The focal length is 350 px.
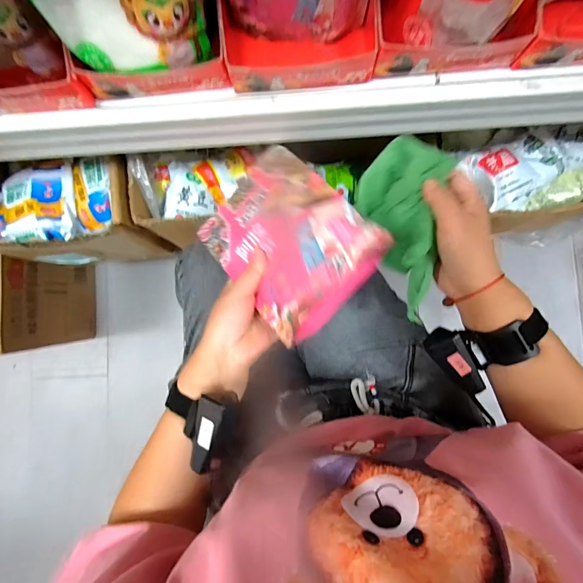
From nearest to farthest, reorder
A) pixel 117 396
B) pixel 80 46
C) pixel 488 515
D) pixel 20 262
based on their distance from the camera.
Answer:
pixel 488 515, pixel 80 46, pixel 20 262, pixel 117 396

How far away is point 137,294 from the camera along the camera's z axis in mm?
984

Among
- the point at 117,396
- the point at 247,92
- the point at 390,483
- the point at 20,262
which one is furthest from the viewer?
the point at 117,396

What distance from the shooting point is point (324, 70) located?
34.8 cm

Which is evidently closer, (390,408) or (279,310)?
(279,310)

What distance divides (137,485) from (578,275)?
3.434ft

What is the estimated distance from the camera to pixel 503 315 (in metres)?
0.319

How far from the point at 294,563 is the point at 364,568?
1.48 inches

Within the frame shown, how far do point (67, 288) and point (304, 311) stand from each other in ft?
2.448

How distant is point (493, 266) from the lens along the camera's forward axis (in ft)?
1.086

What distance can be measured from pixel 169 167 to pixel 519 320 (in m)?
0.531

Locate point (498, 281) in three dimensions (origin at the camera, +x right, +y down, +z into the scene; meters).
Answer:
(0.189, -0.009, 0.322)

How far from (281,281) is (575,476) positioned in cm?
25.6

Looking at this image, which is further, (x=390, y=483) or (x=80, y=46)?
(x=80, y=46)

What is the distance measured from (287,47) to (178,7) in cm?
12.5

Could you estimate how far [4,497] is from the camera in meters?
0.910

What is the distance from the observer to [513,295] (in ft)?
1.060

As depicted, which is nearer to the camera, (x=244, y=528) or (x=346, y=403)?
(x=244, y=528)

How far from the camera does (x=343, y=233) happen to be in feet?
1.082

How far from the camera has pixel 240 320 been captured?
355mm

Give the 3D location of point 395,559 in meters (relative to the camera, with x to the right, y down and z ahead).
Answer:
(0.054, 0.140, 0.183)

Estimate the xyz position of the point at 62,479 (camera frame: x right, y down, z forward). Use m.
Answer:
(-0.598, 0.492, 0.922)

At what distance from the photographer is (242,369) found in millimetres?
357
